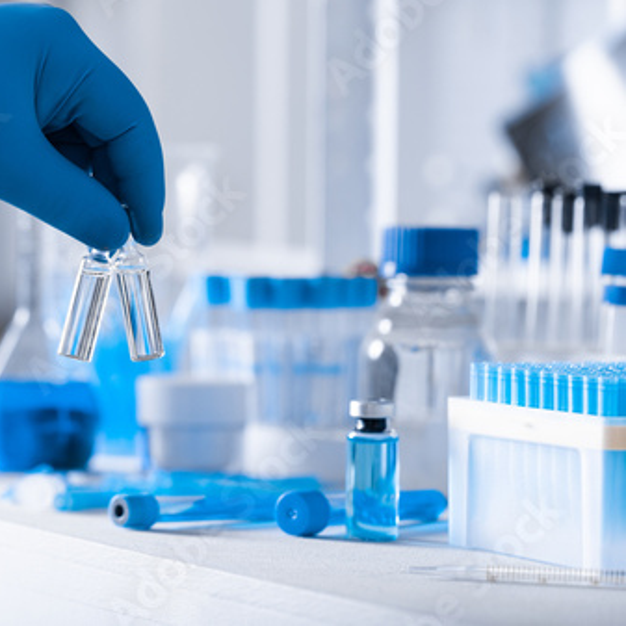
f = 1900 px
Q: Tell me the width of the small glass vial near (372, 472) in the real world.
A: It measures about 1.8 centimetres.
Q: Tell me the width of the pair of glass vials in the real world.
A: It measures about 3.0 centimetres.
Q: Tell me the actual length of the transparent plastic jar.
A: That's around 10.1 centimetres.
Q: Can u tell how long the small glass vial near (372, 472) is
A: It's 4.9 centimetres long.
